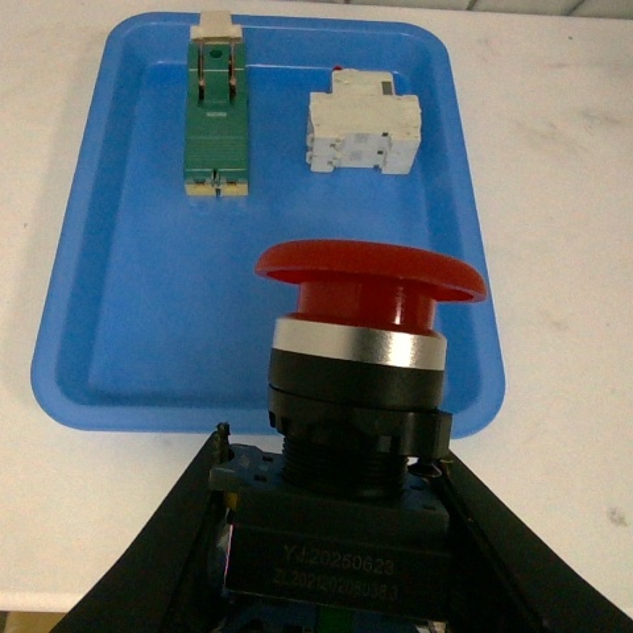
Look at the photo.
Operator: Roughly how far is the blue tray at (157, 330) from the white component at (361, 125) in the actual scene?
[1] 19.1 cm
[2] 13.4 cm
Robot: 1
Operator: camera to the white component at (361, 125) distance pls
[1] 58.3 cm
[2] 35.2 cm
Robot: 2
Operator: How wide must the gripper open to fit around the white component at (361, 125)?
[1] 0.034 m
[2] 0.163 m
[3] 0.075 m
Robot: 3
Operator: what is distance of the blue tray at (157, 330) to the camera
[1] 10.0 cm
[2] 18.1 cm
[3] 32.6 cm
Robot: 3
